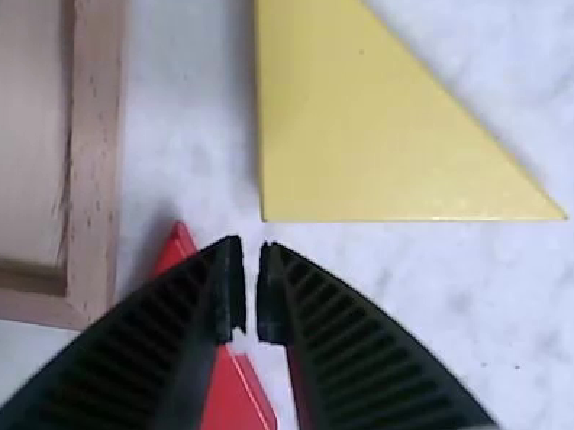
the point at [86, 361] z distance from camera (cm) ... 9.7
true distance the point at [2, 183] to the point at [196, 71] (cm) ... 5.4
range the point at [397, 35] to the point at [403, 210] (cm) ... 3.9
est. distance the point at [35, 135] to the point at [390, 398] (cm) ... 10.2
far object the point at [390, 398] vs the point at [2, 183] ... point at [2, 183]
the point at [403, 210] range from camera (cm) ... 14.8
